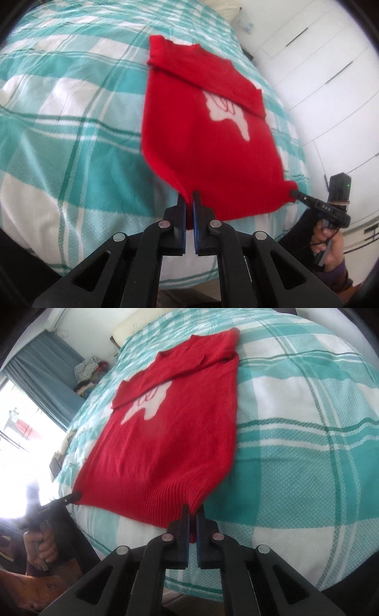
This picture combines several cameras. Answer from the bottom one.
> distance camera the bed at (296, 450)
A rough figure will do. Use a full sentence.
The bed at (296, 450) appears at a camera distance of 0.10m.
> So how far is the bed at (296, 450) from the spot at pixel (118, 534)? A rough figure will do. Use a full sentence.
The bed at (296, 450) and the spot at pixel (118, 534) are 0.23m apart.
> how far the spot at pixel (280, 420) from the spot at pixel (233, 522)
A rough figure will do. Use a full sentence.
The distance of the spot at pixel (280, 420) from the spot at pixel (233, 522) is about 0.10m.
